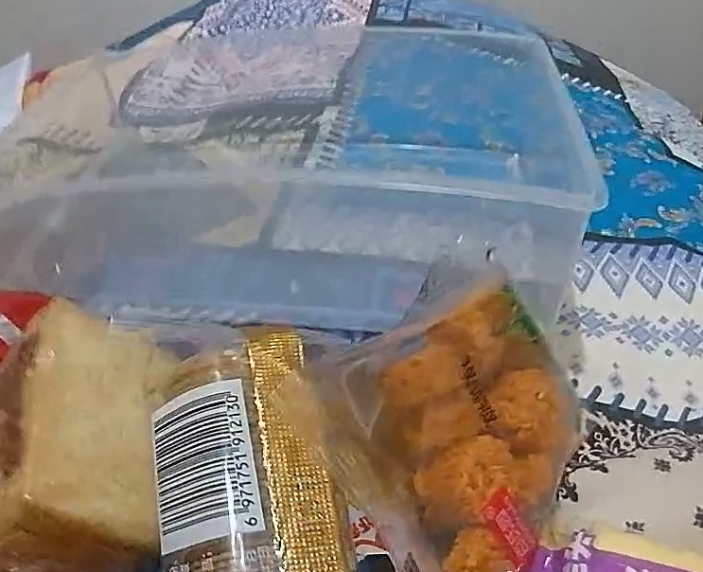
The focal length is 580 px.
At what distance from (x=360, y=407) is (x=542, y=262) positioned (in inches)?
3.51

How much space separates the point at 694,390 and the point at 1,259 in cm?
29.2

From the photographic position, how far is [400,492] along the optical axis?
128 millimetres

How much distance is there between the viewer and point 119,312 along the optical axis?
0.774 ft

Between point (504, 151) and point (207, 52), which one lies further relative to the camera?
point (207, 52)

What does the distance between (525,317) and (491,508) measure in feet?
0.167

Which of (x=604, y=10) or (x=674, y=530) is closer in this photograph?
(x=674, y=530)

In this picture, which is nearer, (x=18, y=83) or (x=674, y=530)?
(x=674, y=530)

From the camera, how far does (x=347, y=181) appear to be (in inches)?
7.04

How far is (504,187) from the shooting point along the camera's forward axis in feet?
0.571

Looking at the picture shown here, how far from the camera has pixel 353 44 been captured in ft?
1.525

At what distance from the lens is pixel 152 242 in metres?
0.207

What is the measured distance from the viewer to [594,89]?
46.2cm

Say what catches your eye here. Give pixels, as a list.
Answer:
- clear bin [275, 219]

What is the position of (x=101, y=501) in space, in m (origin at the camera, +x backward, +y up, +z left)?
(-0.115, -0.047, 0.055)

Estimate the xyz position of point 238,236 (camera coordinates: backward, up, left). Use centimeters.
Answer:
(-20.0, 1.8, 3.8)

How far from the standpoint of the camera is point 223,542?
0.088m

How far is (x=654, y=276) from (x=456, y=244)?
0.128 meters
